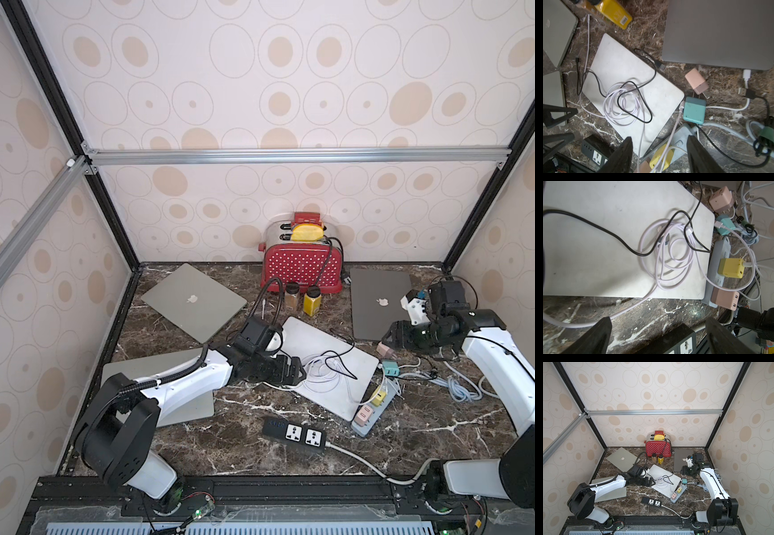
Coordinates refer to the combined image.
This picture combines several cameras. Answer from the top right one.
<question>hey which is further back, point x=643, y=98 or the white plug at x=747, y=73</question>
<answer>Point x=643, y=98</answer>
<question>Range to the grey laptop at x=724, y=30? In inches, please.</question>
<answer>7.5 in</answer>
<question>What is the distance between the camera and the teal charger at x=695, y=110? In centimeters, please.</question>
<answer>20.0 cm</answer>
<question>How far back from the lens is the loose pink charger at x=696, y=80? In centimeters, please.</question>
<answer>19.0 cm</answer>
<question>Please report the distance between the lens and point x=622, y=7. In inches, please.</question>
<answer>9.5 in</answer>
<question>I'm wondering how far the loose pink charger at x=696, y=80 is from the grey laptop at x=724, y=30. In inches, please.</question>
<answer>4.4 in</answer>
